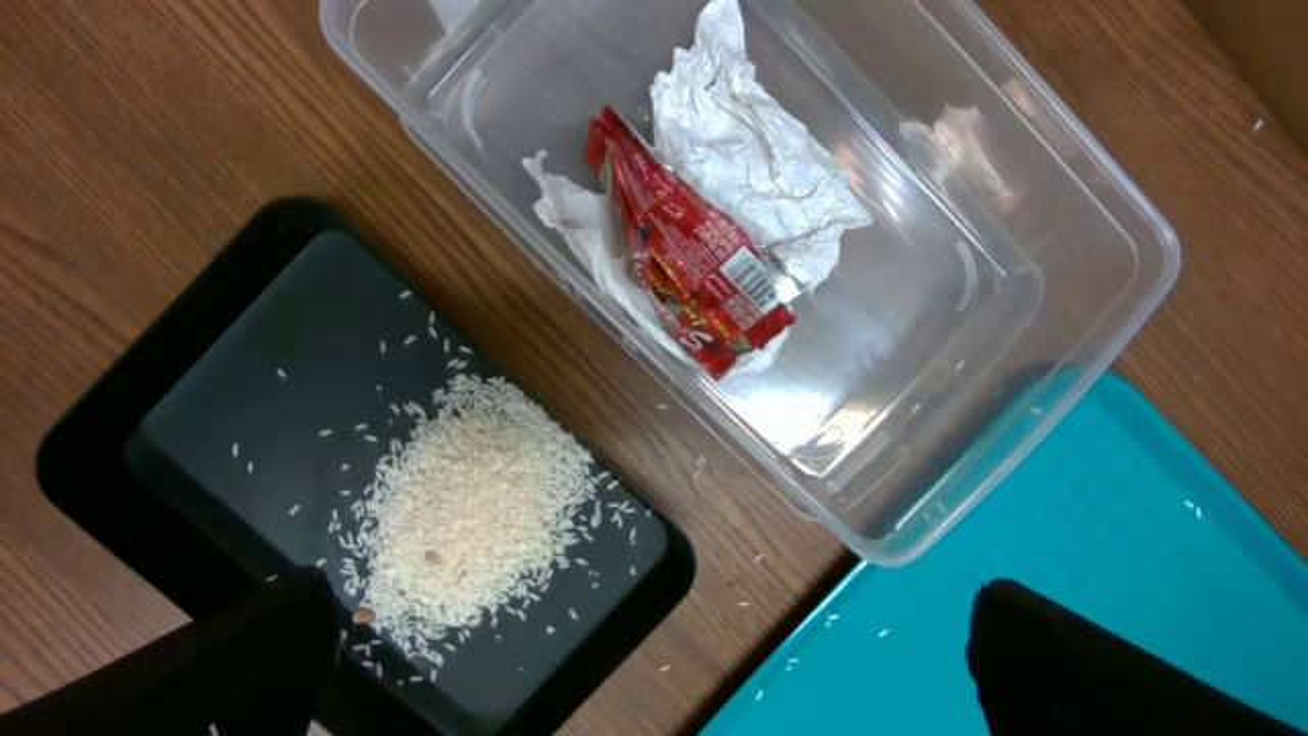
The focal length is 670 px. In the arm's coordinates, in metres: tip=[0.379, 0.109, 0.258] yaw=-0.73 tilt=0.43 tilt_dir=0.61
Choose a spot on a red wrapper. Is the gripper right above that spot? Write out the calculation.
Red wrapper: pixel (716, 285)
Spot straight below the gripper: (604, 414)
Error right in the picture: about 0.052 m
Error up in the picture: about 0.067 m
Picture right, in the arm's axes = (cos(yaw), sin(yaw)) = (cos(-0.73), sin(-0.73)) = (0.745, -0.667)
Picture up, in the arm's axes = (-sin(yaw), cos(yaw)) = (0.667, 0.745)
Move = error right * picture right + error up * picture up = 0.052 * (0.745, -0.667) + 0.067 * (0.667, 0.745) = (0.083, 0.015) m
New position = tip + move = (0.379, 0.109) + (0.083, 0.015) = (0.462, 0.124) m
Length of the move = sqrt(0.083^2 + 0.015^2) = 0.084 m
Lined up (within 0.02 m)? 0.084 >= 0.02, so no
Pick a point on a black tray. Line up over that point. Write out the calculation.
Black tray: pixel (256, 369)
Spot straight below the gripper: (604, 414)
Error right in the picture: about -0.179 m
Error up in the picture: about 0.024 m
Picture right, in the arm's axes = (cos(yaw), sin(yaw)) = (cos(-0.73), sin(-0.73)) = (0.745, -0.667)
Picture up, in the arm's axes = (-sin(yaw), cos(yaw)) = (0.667, 0.745)
Move = error right * picture right + error up * picture up = -0.179 * (0.745, -0.667) + 0.024 * (0.667, 0.745) = (-0.117, 0.137) m
New position = tip + move = (0.379, 0.109) + (-0.117, 0.137) = (0.262, 0.246) m
Length of the move = sqrt((-0.117)^2 + 0.137^2) = 0.180 m
Lined up to begin with (within 0.02 m)? 0.180 >= 0.02, so no
